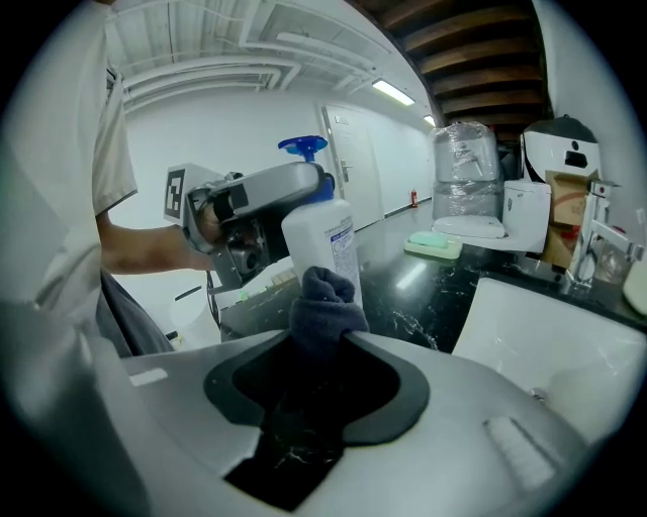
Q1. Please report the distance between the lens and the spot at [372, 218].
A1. roughly 264 centimetres

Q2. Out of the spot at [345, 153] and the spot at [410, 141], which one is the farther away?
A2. the spot at [410, 141]

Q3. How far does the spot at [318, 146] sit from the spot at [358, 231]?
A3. roughly 243 centimetres

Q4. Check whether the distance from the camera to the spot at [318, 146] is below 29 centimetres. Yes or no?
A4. yes

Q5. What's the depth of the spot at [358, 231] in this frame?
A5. roughly 246 centimetres

